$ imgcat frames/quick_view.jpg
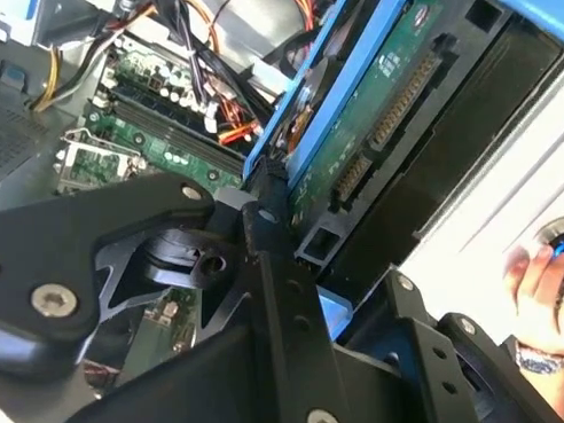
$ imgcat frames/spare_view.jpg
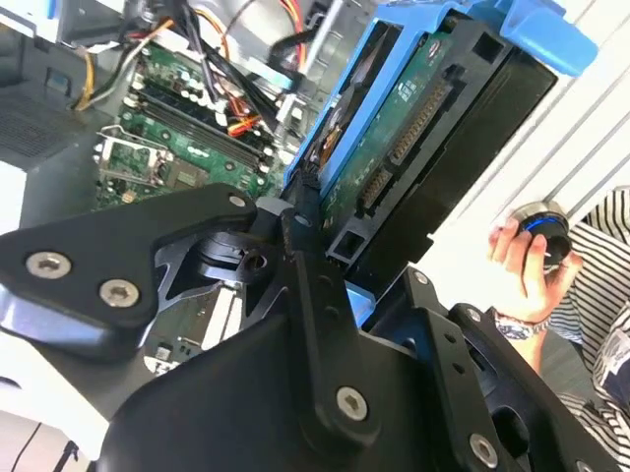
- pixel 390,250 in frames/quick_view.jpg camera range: 12 centimetres
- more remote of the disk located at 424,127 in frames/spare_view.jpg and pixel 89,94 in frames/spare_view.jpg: pixel 89,94 in frames/spare_view.jpg
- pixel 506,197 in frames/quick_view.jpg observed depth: 46 centimetres
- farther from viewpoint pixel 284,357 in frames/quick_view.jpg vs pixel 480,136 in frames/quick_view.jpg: pixel 480,136 in frames/quick_view.jpg
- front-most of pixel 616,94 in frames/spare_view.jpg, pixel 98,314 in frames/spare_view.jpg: pixel 98,314 in frames/spare_view.jpg
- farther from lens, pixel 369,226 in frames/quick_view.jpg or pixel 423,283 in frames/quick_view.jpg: pixel 423,283 in frames/quick_view.jpg
